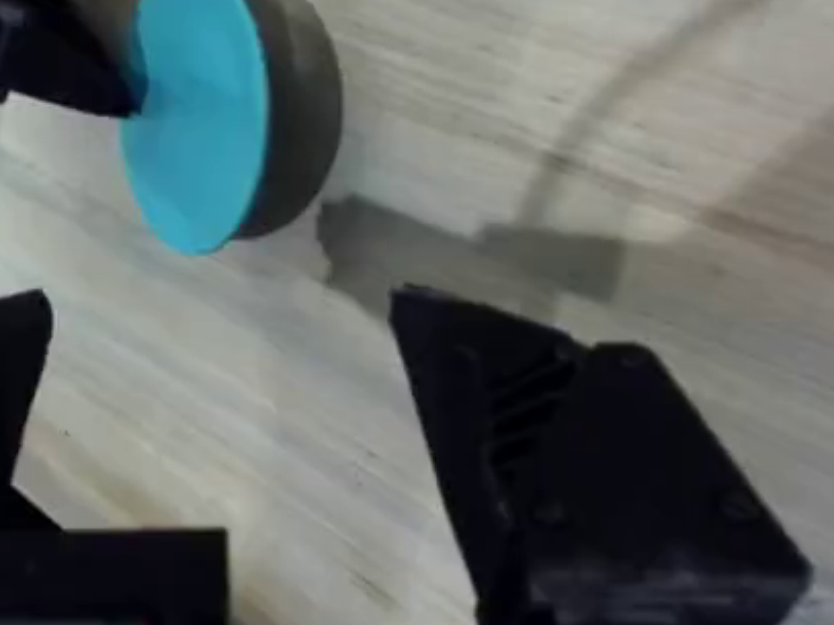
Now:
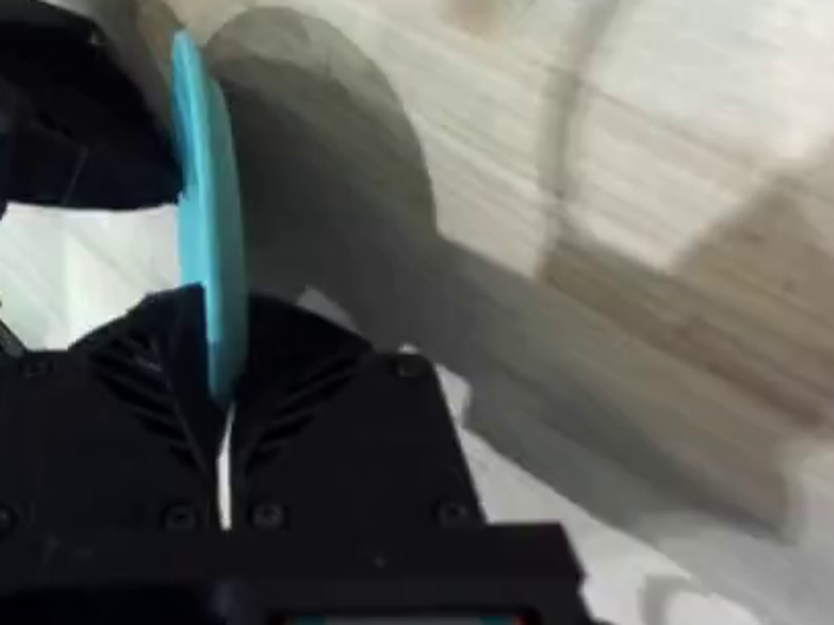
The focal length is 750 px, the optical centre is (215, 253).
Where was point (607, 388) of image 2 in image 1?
[423, 171]
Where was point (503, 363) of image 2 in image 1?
[359, 178]
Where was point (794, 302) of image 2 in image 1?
[512, 80]
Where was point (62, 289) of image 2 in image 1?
out of view
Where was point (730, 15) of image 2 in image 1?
out of view
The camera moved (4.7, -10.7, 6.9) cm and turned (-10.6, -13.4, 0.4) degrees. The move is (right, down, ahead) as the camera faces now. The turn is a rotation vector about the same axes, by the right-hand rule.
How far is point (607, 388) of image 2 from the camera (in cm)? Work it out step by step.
In image 1: (423, 171)
Lens distortion: small
Without the rotation = (423, 171) rotated by (10.6, 13.4, -0.4) degrees = (642, 7)
Shift in y = 7 - 388 = -381 px
Pixels from centre = 7 - 253 = -246 px
Depth = (focal length * move down - pixels from centre * move ahead) / shift = (750 * (-10.7) - (-246) * 6.9) / (-381) = (-8025 - (-1697.4)) / (-381) = -6327.6 / (-381) = 16.6 cm
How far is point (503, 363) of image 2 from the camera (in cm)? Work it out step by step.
In image 1: (359, 178)
Lens distortion: small
Without the rotation = (359, 178) rotated by (10.6, 13.4, -0.4) degrees = (562, 19)
Shift in y = 19 - 363 = -344 px
Pixels from centre = 19 - 253 = -234 px
Depth = (focal length * move down - pixels from centre * move ahead) / shift = (750 * (-10.7) - (-234) * 6.9) / (-344) = (-8025 - (-1614.6)) / (-344) = -6410.4 / (-344) = 18.6 cm
